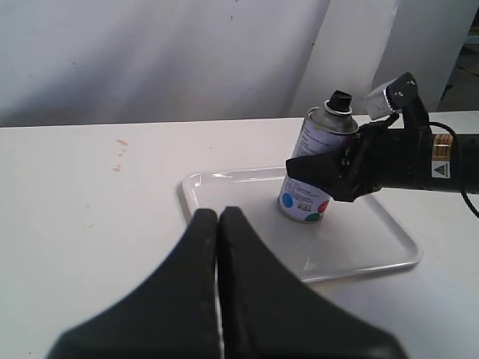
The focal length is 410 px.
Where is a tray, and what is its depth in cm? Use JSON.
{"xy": [358, 240], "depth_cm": 53.6}
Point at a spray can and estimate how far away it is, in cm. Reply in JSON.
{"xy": [328, 128], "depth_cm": 44.4}
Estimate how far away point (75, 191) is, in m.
0.55
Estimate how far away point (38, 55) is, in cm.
74.4
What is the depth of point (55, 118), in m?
0.81
